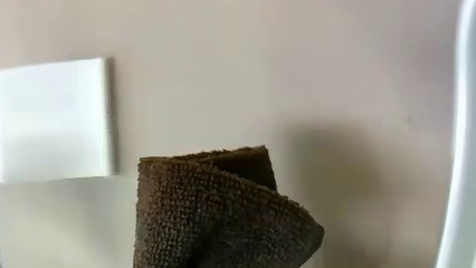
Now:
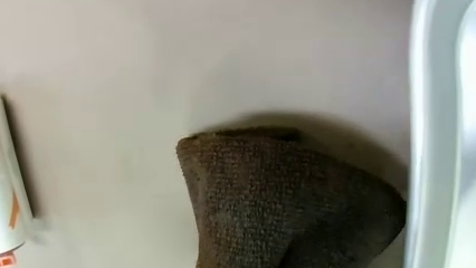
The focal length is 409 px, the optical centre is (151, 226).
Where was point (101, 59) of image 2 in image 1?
[208, 33]
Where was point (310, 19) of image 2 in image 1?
[385, 14]
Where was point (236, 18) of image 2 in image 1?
[327, 8]
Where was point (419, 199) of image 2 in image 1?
[461, 155]
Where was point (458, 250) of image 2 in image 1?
out of view
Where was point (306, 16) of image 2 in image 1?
[383, 11]
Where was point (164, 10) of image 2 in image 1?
out of view
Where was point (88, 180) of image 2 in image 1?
[178, 139]
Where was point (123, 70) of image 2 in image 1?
[227, 43]
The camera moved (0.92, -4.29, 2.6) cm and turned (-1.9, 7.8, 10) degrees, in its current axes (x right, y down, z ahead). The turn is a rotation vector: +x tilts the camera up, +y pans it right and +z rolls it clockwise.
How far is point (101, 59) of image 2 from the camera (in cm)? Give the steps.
In image 1: (208, 33)
Lens distortion: too large to triangulate
Depth by eye ≈ 21.8 cm
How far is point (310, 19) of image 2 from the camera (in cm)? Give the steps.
In image 1: (385, 14)
Lens distortion: too large to triangulate
Depth by eye ≈ 13.8 cm
